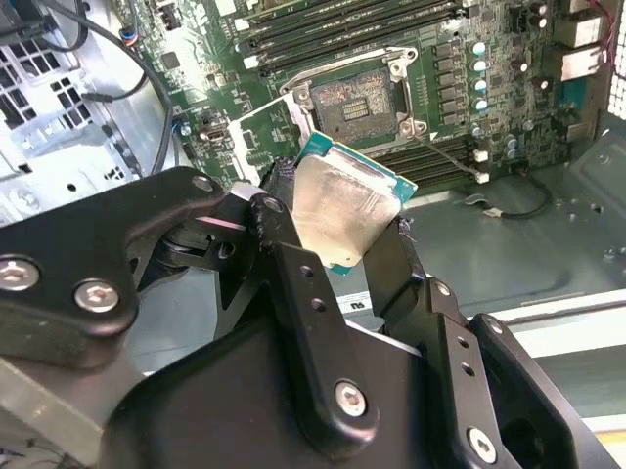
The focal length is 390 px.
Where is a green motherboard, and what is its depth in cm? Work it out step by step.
Pixel: (398, 78)
Edge pixels: (171, 95), (560, 95)
Size in the image = 560 - 171 = 389 px
True size ≈ 29.4 cm
Distance = focal length × true size / size in the image = 390 × 29.4 / 389 = 29.5 cm
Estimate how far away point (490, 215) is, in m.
0.30
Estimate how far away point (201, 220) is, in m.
0.10
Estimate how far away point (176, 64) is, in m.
0.28
